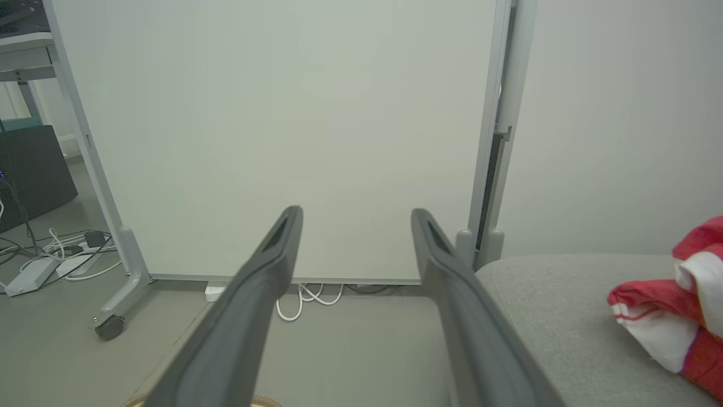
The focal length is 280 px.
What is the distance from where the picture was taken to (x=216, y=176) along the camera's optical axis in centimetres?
70.1

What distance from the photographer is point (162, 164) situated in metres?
0.699

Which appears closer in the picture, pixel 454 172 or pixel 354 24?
pixel 354 24

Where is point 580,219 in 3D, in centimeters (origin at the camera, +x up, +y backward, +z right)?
(-4.4, -68.1, 56.4)

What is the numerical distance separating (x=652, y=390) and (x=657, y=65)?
0.664 meters

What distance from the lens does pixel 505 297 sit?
0.361 m

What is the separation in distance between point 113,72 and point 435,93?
0.739m

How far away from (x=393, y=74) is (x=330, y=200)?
0.330 m

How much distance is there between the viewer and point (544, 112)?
591 millimetres

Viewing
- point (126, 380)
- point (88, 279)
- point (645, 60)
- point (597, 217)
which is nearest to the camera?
point (645, 60)

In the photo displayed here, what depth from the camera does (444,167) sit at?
0.654 meters

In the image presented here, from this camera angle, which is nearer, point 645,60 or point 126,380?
point 645,60

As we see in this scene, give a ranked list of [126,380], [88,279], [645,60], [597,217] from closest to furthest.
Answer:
[645,60], [126,380], [597,217], [88,279]

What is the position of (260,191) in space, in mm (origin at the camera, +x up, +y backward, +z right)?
(25, -710, -251)

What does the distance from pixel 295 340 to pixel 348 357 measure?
0.148 m

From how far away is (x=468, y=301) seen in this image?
7.0cm

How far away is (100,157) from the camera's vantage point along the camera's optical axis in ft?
2.309

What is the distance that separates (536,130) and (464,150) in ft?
0.527

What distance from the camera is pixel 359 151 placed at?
653 mm

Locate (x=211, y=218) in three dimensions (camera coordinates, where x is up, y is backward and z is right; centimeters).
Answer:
(-4.6, -75.2, -40.1)

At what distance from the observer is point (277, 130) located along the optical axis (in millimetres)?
645

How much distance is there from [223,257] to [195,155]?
30.2 centimetres

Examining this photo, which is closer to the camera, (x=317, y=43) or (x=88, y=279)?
(x=317, y=43)
